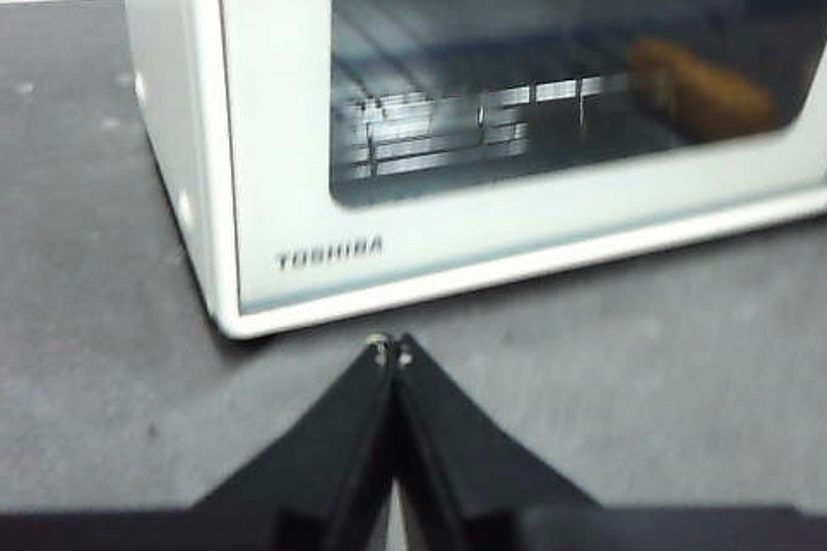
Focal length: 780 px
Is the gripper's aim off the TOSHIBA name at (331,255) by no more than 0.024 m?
no
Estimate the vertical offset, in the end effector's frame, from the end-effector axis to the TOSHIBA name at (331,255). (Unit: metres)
down: 0.045 m
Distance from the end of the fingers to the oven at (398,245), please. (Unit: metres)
0.168 m
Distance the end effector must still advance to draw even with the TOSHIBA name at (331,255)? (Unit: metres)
0.151 m
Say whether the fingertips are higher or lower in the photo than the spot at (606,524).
higher
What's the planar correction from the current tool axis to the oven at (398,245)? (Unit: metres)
right: 0.001 m / down: 0.046 m
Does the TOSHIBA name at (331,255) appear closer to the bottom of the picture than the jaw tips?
no
